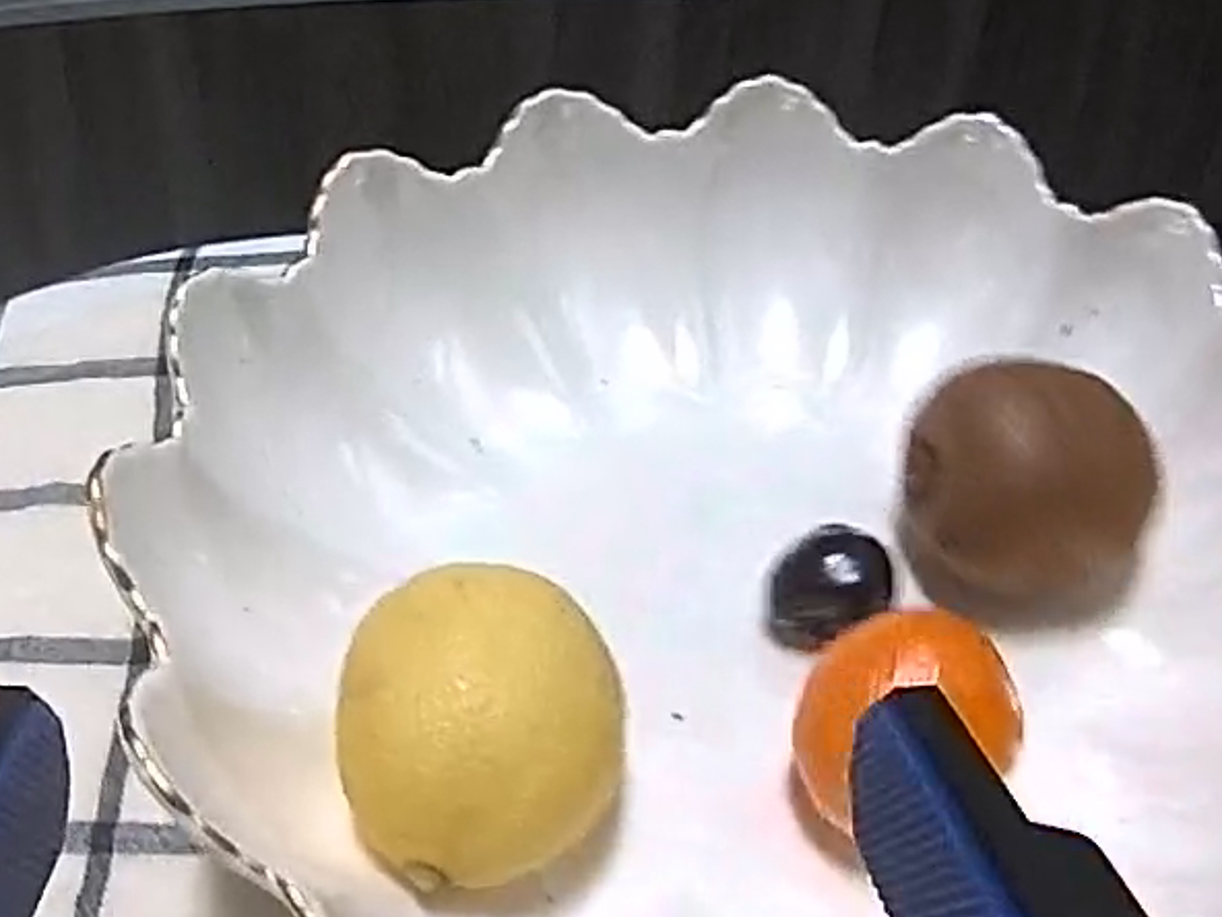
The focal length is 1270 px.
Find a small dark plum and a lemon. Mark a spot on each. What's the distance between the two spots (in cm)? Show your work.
Small dark plum: at (830, 581), depth ≈ 27.2 cm
Lemon: at (477, 725), depth ≈ 21.5 cm
Difference across the image ≈ 8.1 cm
Depth difference = 27.2 − 21.5 = 5.7 cm
Total distance = √(difference across the image² + depth difference²) = √(8.1² + 5.7²) = 9.9 cm
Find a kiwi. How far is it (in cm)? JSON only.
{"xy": [1026, 492], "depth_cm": 25.8}
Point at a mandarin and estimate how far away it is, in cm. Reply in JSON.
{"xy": [907, 649], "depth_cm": 23.3}
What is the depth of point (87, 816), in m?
0.26
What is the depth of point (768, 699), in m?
0.27
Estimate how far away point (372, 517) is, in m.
0.31
